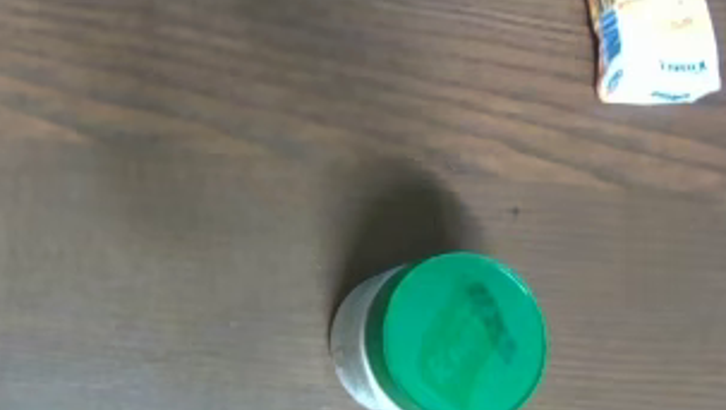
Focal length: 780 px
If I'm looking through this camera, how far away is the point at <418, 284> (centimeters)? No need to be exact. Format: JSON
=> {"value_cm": 30}
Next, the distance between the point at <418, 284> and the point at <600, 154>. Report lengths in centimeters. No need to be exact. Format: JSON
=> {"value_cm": 18}
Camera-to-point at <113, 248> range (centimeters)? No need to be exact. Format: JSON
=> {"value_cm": 35}
